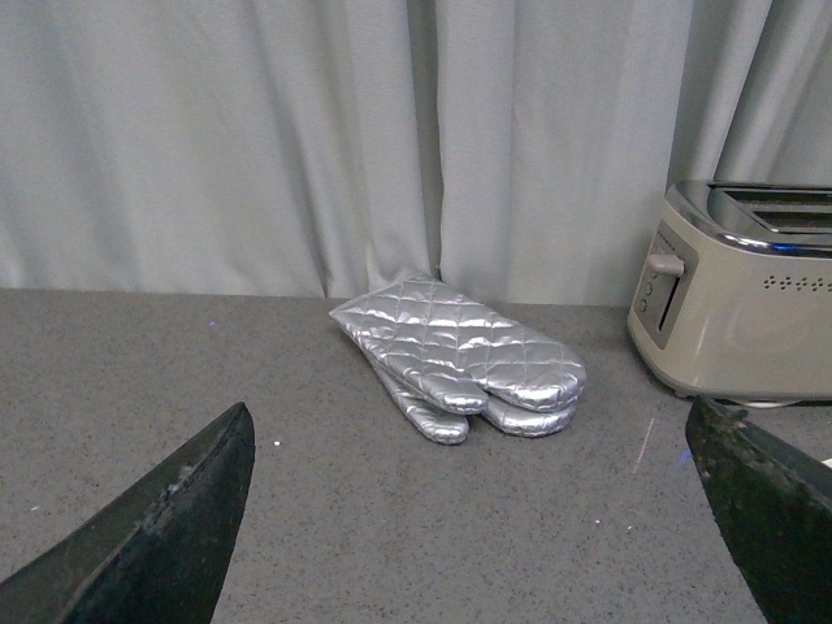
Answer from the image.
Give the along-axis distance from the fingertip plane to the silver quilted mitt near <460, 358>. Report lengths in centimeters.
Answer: 37.2 cm
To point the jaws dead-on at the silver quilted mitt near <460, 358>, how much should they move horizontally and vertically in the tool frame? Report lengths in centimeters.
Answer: right 3.8 cm, then down 24.0 cm
